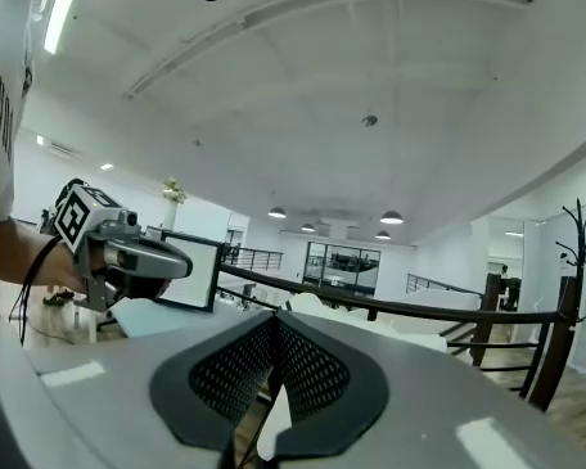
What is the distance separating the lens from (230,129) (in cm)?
390.2

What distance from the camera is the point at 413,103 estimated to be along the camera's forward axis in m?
2.456

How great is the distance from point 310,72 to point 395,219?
144.87 inches

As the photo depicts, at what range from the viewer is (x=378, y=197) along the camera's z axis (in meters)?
6.058

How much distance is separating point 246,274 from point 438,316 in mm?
1576

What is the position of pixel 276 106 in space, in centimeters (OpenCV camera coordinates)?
(-26.5, -233.6, 309.1)

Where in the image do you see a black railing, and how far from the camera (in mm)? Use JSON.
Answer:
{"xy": [418, 311], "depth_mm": 1246}

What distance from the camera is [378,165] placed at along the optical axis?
4436 millimetres

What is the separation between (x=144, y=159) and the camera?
378.9cm

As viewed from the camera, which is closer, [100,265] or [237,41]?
[100,265]

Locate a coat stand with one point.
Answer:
[580,262]

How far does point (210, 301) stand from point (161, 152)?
178.46 inches

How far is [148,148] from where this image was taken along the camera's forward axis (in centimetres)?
365.9

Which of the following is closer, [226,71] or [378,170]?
[226,71]

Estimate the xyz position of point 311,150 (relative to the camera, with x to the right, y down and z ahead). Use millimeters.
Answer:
(465, -1989, 4382)

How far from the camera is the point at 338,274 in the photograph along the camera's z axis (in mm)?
7538

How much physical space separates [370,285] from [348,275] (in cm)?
98.0

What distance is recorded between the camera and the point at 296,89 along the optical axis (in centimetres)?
264.5

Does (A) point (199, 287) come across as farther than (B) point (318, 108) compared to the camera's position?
No
